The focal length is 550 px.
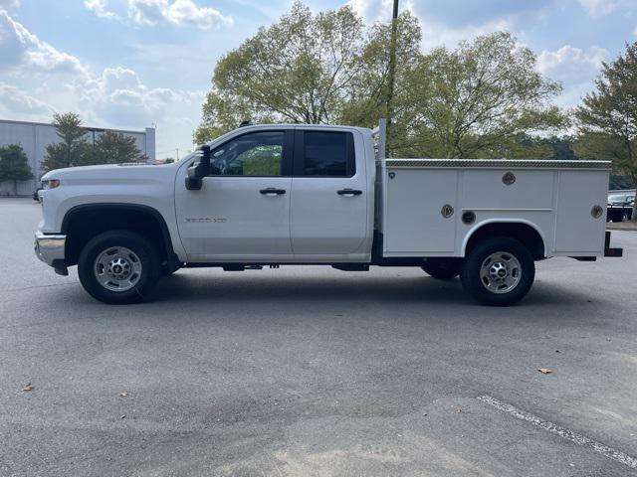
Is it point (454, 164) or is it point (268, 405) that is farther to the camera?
point (454, 164)

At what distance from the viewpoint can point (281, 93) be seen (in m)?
22.6

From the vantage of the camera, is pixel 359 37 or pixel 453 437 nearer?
pixel 453 437

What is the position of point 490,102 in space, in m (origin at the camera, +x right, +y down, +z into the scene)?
(8.19, -6.48, 26.23)

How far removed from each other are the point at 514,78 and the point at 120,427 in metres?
26.3

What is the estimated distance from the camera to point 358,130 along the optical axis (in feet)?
22.5

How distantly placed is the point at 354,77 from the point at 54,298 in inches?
710

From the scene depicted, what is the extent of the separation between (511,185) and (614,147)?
26.8 metres

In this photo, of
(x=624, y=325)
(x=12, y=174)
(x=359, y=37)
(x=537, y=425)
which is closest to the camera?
(x=537, y=425)

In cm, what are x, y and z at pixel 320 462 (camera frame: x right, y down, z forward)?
(1, 126, 309)

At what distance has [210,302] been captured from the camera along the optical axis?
702 cm

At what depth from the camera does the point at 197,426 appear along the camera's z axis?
11.6 feet

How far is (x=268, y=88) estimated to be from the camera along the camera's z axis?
74.2ft

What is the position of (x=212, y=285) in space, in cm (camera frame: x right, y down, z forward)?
(-158, 70, 818)

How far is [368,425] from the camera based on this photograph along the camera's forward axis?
11.7 ft

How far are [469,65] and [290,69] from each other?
8.81 metres

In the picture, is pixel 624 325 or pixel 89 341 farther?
pixel 624 325

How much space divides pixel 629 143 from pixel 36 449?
1283 inches

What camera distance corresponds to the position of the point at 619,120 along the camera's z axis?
2888 cm

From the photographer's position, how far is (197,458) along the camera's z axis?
3.14 metres

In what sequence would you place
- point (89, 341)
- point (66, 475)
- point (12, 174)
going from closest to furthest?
point (66, 475) < point (89, 341) < point (12, 174)

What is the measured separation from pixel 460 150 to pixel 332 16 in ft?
28.3

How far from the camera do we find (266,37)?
23500 millimetres
